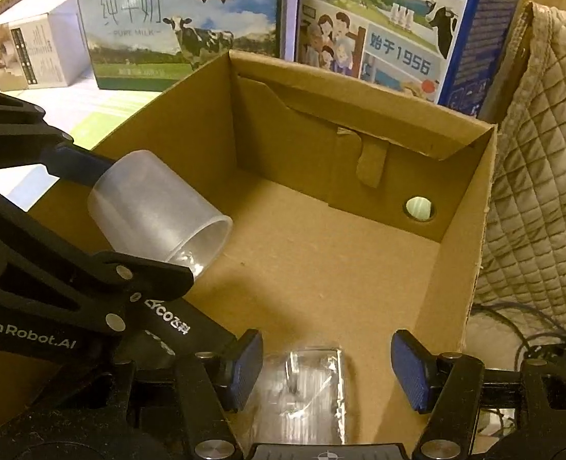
In this picture, how far from the camera is the spot at pixel column 293, row 260 in centimeters?
Answer:
It's roughly 31.0 centimetres from the lens.
In this picture, how far from the camera is the spot at pixel column 474, row 340 in centimeters?
Answer:
It's roughly 60.5 centimetres from the lens.
In this picture, how far from the camera is the spot at pixel column 269, row 288 in centimeters?
Answer:
It's roughly 29.4 centimetres from the lens.
In this picture, how far from the camera is the spot at pixel column 184, row 415 in centimeters?
Answer:
It's roughly 6.9 centimetres from the lens.
